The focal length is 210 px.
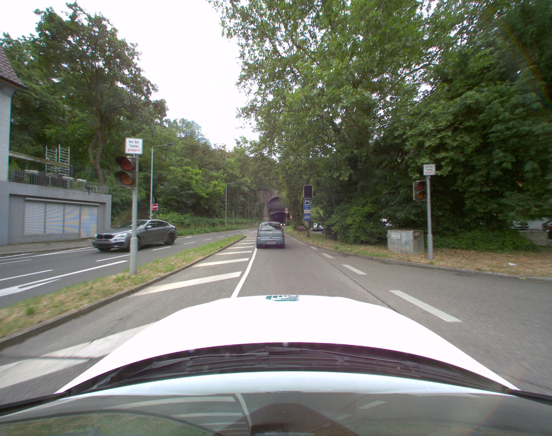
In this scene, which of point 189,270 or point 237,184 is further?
point 237,184

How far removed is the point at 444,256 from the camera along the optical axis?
809cm

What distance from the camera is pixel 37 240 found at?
1400 centimetres

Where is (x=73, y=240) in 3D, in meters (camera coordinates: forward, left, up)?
(15.78, 15.78, -1.80)

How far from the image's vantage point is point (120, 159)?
205 inches

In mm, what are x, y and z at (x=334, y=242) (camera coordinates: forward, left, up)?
(13895, -3639, -1709)

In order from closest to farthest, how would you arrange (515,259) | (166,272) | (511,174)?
1. (166,272)
2. (515,259)
3. (511,174)

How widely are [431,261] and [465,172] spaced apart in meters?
3.72

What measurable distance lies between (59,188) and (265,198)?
59490 mm

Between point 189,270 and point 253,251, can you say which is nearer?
point 189,270

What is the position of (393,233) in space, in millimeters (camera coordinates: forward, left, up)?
(9585, -5249, -759)

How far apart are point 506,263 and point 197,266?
10.1 m

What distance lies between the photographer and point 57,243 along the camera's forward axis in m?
14.1

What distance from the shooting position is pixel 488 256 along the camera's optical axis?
293 inches

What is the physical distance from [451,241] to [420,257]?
2.15 m

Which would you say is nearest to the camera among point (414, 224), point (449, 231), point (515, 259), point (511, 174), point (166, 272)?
point (166, 272)

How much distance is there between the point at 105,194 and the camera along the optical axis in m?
19.8

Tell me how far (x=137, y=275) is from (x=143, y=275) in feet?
0.46

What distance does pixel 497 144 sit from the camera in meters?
6.73

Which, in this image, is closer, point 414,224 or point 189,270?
point 189,270

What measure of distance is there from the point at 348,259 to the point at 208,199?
97.3 ft

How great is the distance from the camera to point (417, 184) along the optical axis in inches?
319

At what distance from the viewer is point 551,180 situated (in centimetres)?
608
